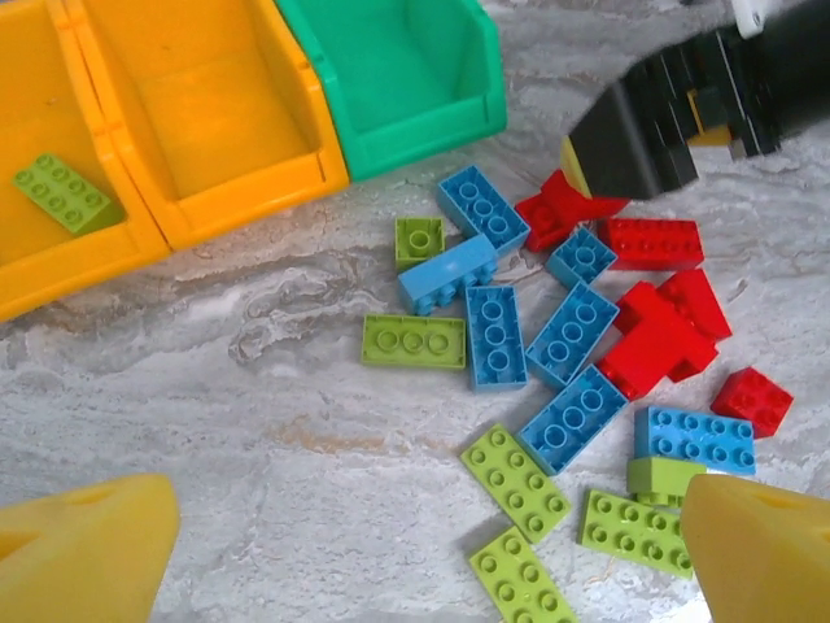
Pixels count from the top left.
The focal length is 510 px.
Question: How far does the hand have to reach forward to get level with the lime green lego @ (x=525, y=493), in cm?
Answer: 15.0 cm

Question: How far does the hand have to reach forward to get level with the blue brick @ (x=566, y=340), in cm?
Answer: 20.8 cm

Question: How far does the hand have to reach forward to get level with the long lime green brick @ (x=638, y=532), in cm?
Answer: 13.7 cm

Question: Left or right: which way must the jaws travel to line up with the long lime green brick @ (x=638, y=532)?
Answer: right

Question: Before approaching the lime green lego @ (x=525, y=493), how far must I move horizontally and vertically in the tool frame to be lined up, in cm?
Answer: 5.7 cm to the right, then 14.8 cm down

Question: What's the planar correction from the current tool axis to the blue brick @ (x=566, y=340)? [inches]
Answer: 3.4 in to the right, then 3.1 in down

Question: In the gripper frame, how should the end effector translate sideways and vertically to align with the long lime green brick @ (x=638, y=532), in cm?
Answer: 12.1 cm to the right, then 16.5 cm down

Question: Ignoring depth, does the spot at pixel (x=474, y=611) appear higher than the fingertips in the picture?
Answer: no

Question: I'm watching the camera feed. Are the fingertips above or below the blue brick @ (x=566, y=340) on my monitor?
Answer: below

